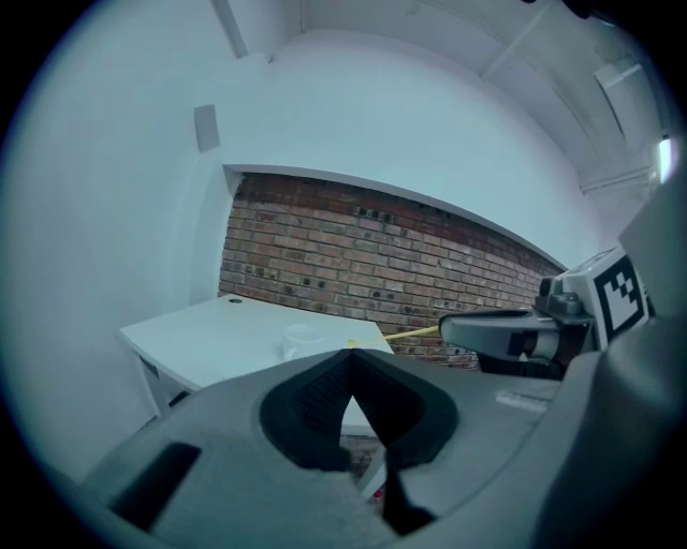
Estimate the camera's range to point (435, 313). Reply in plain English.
Measured from the camera, point (435, 313) is 82.7 cm away.
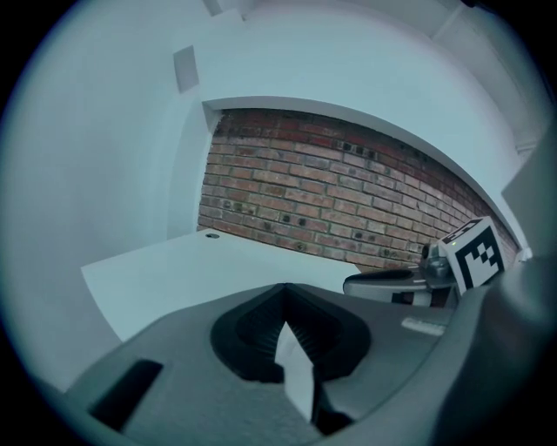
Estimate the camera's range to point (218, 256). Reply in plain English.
Measured from the camera, point (218, 256) is 40.8 cm away.
